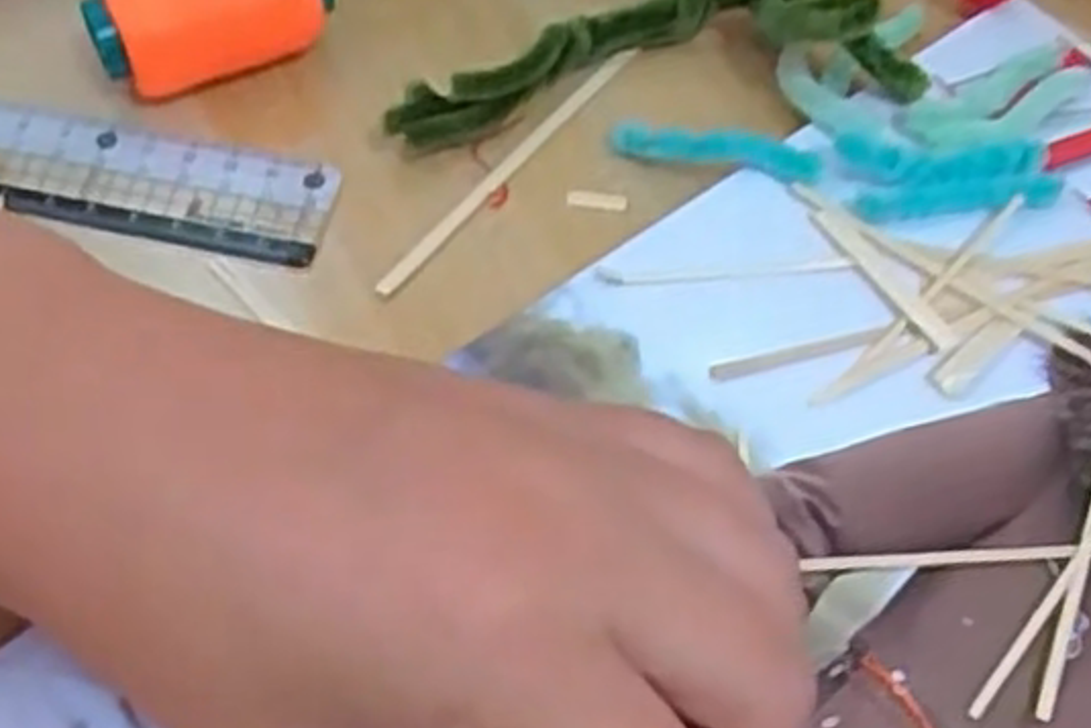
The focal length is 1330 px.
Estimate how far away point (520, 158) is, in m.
0.303
